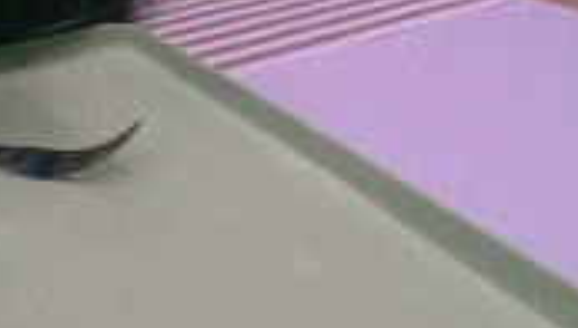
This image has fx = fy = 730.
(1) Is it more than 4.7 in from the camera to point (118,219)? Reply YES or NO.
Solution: YES
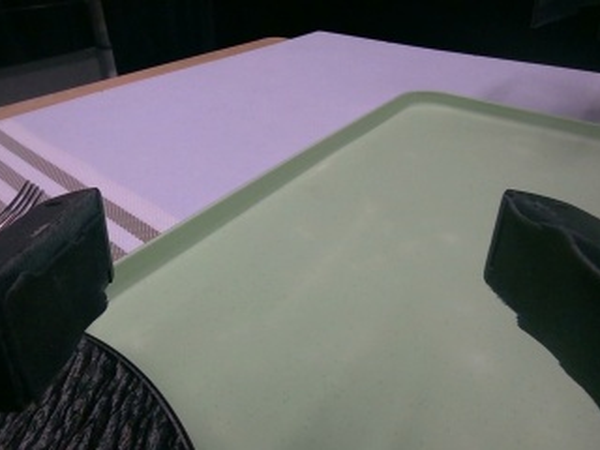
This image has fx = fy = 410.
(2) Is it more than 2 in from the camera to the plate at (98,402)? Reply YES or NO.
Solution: YES
